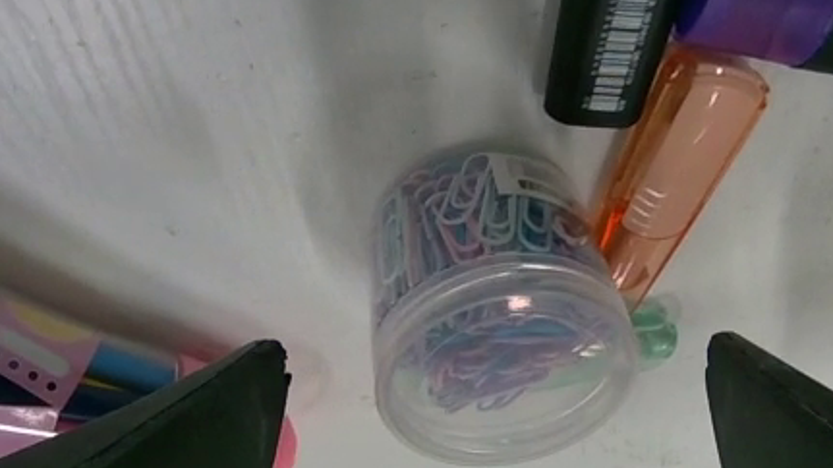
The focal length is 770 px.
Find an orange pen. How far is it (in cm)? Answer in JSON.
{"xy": [704, 107], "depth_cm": 17.8}
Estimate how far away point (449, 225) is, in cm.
17.0
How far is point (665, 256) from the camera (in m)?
0.209
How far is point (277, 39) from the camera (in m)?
0.162
